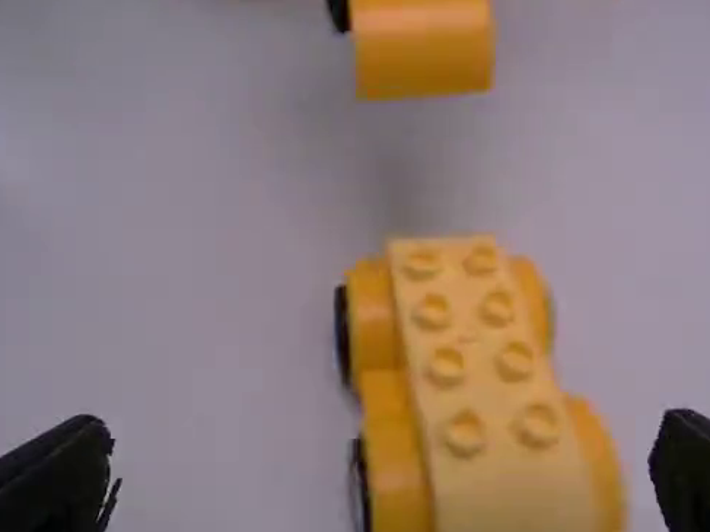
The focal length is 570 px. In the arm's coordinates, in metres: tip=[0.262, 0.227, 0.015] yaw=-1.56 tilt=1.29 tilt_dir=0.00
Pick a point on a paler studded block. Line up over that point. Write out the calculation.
Paler studded block: pixel (513, 510)
Going straight down, the gripper lands at: (379, 520)
Offset right in the image ≈ 0.026 m
Offset up in the image ≈ 0.000 m
Image right, in the arm's axes = (cos(yaw), sin(yaw)) = (cos(-1.56), sin(-1.56)) = (0.011, -1.000)
Image up, in the arm's axes = (-sin(yaw), cos(yaw)) = (1.000, 0.011)
Move = offset right · image right + offset up · image up = 0.026 · (0.011, -1.000) + 0.000 · (1.000, 0.011) = (0.000, -0.026) m
Target = tip + move = (0.262, 0.227) + (0.000, -0.026) = (0.262, 0.201) m
Length of the move = √(0.000² + (-0.026)²) = 0.026 m
Lined up before moving (within 0.02 m)? 0.026 ≥ 0.02, so no
